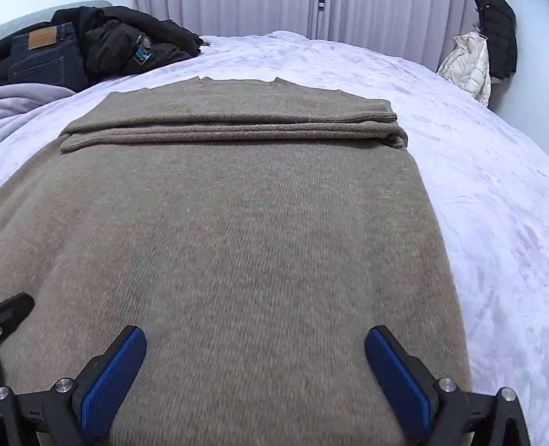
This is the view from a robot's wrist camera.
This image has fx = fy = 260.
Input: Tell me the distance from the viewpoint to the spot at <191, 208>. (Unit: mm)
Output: 145
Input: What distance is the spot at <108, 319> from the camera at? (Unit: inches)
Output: 3.6
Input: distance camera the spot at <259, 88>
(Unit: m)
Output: 0.348
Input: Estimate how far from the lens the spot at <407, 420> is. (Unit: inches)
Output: 2.3
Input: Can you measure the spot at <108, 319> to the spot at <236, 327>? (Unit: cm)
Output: 5.8
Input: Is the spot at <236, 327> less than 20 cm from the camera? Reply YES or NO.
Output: YES
